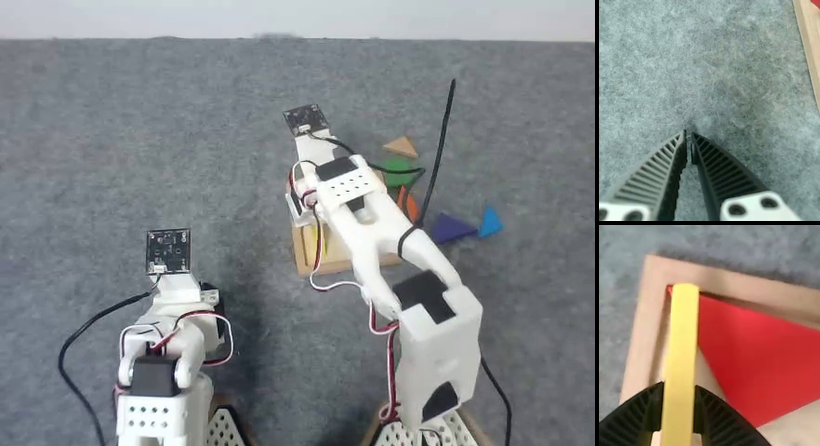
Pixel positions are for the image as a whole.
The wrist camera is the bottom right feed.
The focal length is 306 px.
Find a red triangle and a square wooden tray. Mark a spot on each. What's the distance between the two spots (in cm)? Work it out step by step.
Red triangle: pixel (780, 359), depth ≈ 12.5 cm
Square wooden tray: pixel (646, 332), depth ≈ 12.7 cm
Gap across the image ≈ 5.6 cm
Depth gap = 12.7 - 12.5 = 0.2 cm
Distance = √(gap across the image² + depth gap²) = √(5.6² + 0.2²) = 5.6 cm
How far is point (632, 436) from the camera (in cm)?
9.4
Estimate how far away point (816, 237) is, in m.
0.125
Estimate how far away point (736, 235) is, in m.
0.127
